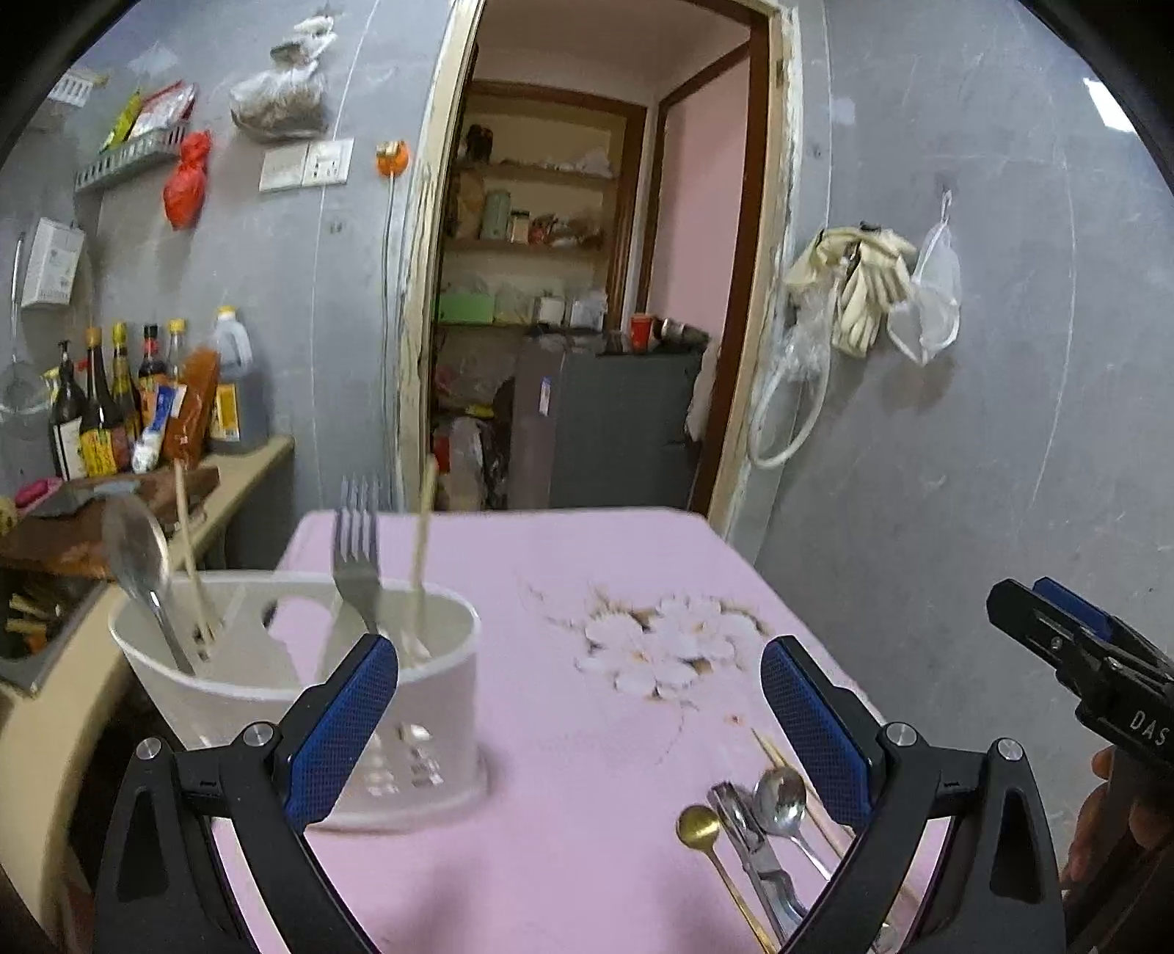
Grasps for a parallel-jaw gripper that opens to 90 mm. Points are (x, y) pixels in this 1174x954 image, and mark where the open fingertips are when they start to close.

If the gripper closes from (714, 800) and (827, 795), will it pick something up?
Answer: Yes

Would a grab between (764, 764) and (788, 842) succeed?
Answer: Yes

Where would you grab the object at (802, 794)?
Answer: [[710, 813], [825, 785]]

